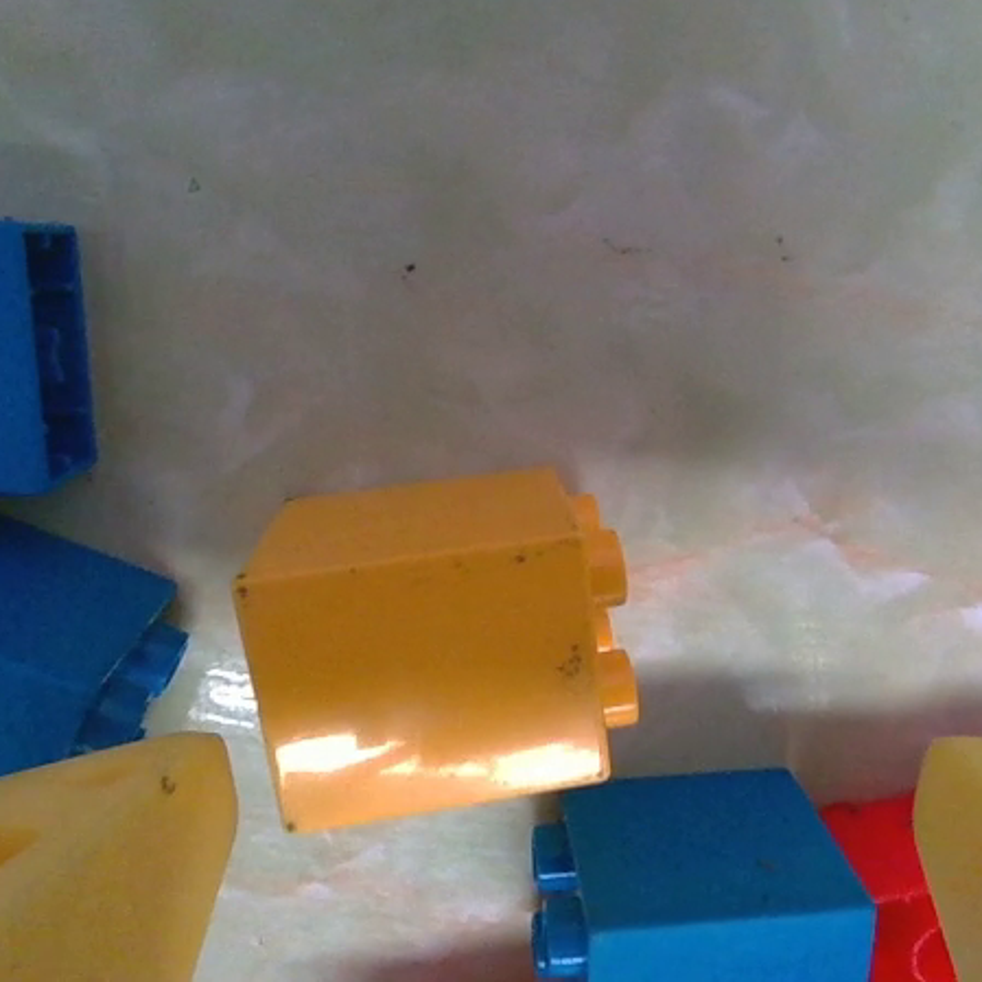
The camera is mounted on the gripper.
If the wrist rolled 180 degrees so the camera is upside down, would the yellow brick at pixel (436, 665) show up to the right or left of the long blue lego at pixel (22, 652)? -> Left.
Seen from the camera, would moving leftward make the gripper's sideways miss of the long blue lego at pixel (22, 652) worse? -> No.
